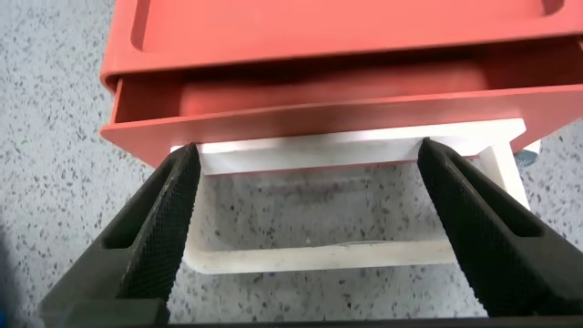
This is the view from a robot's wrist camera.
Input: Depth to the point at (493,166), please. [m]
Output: 0.125
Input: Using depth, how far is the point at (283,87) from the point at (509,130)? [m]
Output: 0.099
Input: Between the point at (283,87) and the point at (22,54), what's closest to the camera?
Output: point at (283,87)
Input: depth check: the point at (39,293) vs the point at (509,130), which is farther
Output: point at (39,293)
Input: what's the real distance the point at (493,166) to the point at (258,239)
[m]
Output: 0.121
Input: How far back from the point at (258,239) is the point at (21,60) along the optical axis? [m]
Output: 0.066
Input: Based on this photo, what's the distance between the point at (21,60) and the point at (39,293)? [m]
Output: 0.185
